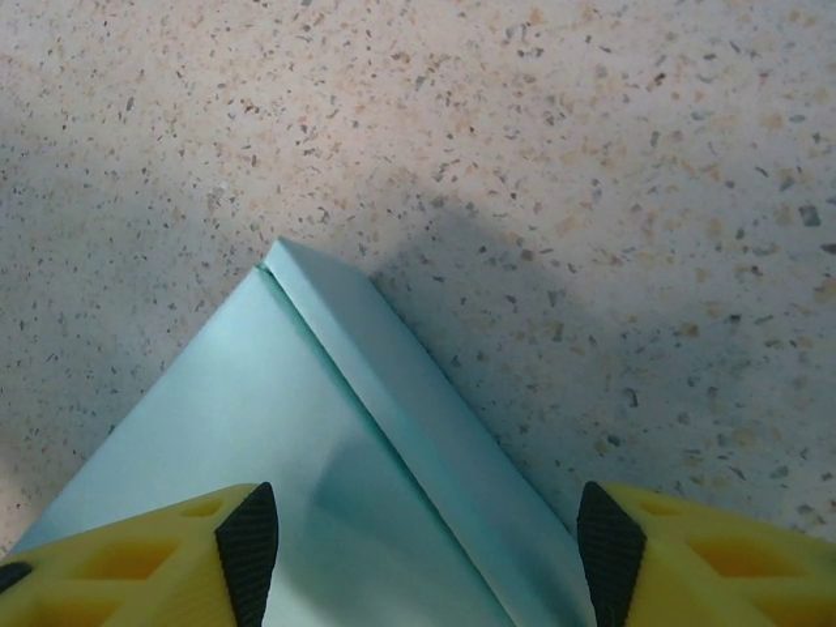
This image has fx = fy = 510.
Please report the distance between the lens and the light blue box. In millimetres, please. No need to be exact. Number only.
94
